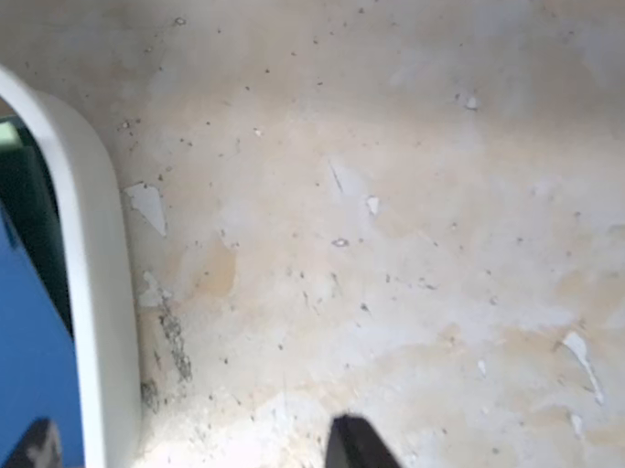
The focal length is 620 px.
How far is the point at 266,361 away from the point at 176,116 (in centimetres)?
8.4

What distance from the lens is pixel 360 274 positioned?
0.219 m

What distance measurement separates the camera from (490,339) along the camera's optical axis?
221 millimetres

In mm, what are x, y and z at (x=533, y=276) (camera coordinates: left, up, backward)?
(-65, -10, -218)

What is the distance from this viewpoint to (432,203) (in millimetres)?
215

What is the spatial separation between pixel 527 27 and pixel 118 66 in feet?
0.444

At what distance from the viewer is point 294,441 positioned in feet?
0.749

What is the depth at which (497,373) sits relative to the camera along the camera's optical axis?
0.223m

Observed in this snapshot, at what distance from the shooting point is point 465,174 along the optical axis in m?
0.213

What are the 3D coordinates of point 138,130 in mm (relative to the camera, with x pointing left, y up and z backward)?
(62, 34, -213)

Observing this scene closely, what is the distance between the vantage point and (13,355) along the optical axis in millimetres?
190

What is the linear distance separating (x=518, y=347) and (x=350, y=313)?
50 millimetres

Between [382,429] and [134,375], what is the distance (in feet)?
0.269

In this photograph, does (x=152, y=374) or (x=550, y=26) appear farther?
(x=152, y=374)

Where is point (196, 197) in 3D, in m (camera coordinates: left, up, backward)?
(0.041, 0.012, -0.216)

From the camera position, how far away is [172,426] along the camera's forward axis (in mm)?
229

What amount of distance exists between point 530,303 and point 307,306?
68 millimetres

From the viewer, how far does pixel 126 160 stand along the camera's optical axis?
215mm

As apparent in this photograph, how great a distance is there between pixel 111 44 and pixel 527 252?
0.497 feet
